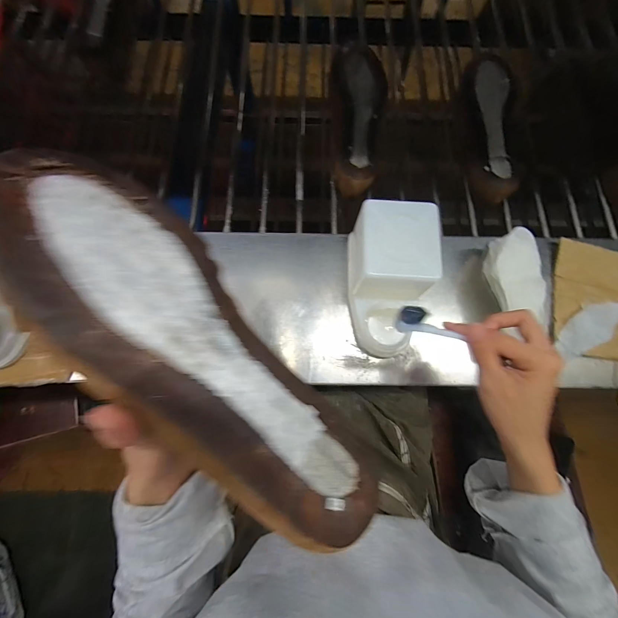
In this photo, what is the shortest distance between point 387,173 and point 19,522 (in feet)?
5.342

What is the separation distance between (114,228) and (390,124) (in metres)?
0.517

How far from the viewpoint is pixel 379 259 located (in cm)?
34.9

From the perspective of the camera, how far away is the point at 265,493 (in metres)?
0.140

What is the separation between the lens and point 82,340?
123 millimetres

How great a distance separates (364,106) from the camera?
19.53 inches

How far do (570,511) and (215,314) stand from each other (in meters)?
0.348

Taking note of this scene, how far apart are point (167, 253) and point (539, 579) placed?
1.371 ft

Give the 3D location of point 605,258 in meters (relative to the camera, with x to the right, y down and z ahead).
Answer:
(0.467, -0.079, 0.449)

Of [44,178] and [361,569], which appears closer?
[44,178]

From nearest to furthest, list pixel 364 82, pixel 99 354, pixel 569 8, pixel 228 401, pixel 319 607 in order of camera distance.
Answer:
pixel 99 354
pixel 228 401
pixel 319 607
pixel 364 82
pixel 569 8

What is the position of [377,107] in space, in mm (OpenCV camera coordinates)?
(121, -353, 499)

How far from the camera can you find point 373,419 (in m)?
0.470

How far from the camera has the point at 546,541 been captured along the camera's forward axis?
0.253 meters

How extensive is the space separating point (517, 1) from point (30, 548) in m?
2.251

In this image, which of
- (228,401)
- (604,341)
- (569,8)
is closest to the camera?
(228,401)

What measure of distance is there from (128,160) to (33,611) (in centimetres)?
155.0

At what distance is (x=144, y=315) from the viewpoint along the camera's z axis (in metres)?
0.141

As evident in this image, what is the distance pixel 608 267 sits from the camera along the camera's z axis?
17.82 inches

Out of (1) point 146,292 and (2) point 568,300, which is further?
(2) point 568,300

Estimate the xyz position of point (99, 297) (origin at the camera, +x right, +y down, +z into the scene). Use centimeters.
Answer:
(-9.9, -0.6, 13.5)

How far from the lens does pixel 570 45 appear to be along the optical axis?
66.6 cm

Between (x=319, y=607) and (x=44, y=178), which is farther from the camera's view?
(x=319, y=607)
